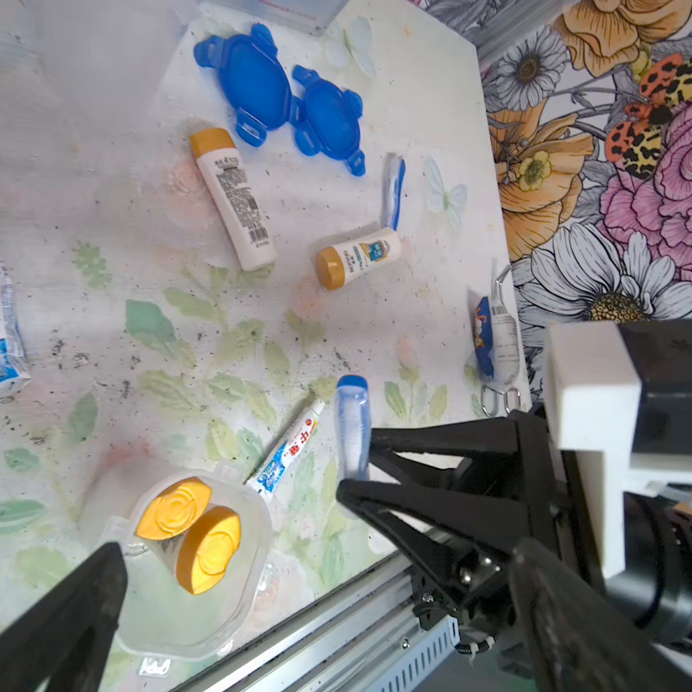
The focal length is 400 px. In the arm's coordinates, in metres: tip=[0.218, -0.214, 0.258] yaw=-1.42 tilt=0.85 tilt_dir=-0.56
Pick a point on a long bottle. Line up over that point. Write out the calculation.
Long bottle: at (232, 195)
Spot straight below the gripper: (171, 481)
Gap right in the picture ≈ 0.073 m
Gap up in the picture ≈ 0.206 m
Picture right, in the arm's axes = (cos(yaw), sin(yaw)) = (cos(-1.42), sin(-1.42)) = (0.150, -0.989)
Picture up, in the arm's axes = (-sin(yaw), cos(yaw)) = (0.989, 0.150)
Move = gap right × picture right + gap up × picture up = 0.073 × (0.150, -0.989) + 0.206 × (0.989, 0.150) = (0.215, -0.041) m
New position = tip + move = (0.218, -0.214) + (0.215, -0.041) = (0.433, -0.255) m
Length of the move = √(0.215² + (-0.041)²) = 0.219 m
Lined up before the move (within 0.02 m)? 0.219 ≥ 0.02, so no
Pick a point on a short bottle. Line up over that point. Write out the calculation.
Short bottle: at (355, 260)
Spot straight below the gripper: (171, 481)
Gap right in the picture ≈ 0.219 m
Gap up in the picture ≈ 0.179 m
Picture right, in the arm's axes = (cos(yaw), sin(yaw)) = (cos(-1.42), sin(-1.42)) = (0.150, -0.989)
Picture up, in the arm's axes = (-sin(yaw), cos(yaw)) = (0.989, 0.150)
Move = gap right × picture right + gap up × picture up = 0.219 × (0.150, -0.989) + 0.179 × (0.989, 0.150) = (0.210, -0.190) m
New position = tip + move = (0.218, -0.214) + (0.210, -0.190) = (0.428, -0.404) m
Length of the move = √(0.210² + (-0.190)²) = 0.283 m
Lined up before the move (within 0.02 m)? 0.283 ≥ 0.02, so no
